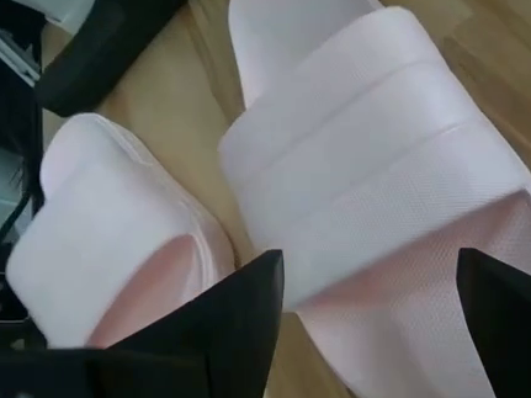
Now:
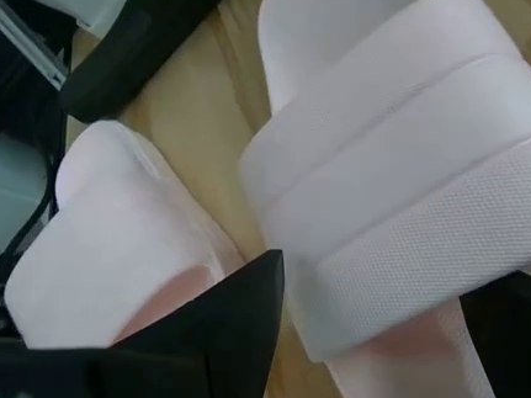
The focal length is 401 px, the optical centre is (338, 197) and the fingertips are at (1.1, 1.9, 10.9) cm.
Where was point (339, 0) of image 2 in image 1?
out of view
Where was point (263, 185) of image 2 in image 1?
[239, 168]
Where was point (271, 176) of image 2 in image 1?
[246, 161]
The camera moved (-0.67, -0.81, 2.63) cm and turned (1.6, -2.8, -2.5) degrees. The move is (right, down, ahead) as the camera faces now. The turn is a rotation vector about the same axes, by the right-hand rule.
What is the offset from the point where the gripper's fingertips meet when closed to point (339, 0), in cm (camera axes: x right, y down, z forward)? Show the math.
In image 1: out of view, so can't triangulate
Depth by eye ≈ 17.9 cm
Right of the camera = (x - centre x) · depth / focal length = (339 - 338) · 17.9 / 401 = 0.0 cm
Down from the camera = (y - centre y) · depth / focal length = (0 - 197) · 17.9 / 401 = -8.8 cm
From the fingertips = (right, down, depth) - fingertips = (0.0, -8.8, 17.9) - (1.1, 1.9, 10.9) = (-1.1, -10.7, 7.0) cm
Would the fingertips close on that exact spot? no
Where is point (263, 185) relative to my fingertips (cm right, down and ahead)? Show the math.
In image 1: (239, 168)
Lens distortion: small
With the camera's turn undone = (239, 168) rotated by (-1.6, 2.8, 2.5) degrees = (261, 176)
Shift in y = 176 - 185 = -9 px, too small to triangulate
Depth by eye ≈ 13.2 cm
Right of the camera = (x - centre x) · depth / focal length = (263 - 338) · 13.2 / 401 = -2.5 cm
Down from the camera = (y - centre y) · depth / focal length = (185 - 197) · 13.2 / 401 = -0.4 cm
From the fingertips = (right, down, depth) - fingertips = (-2.5, -0.4, 13.2) - (1.1, 1.9, 10.9) = (-3.6, -2.3, 2.3) cm
Would the fingertips close on that exact spot? no
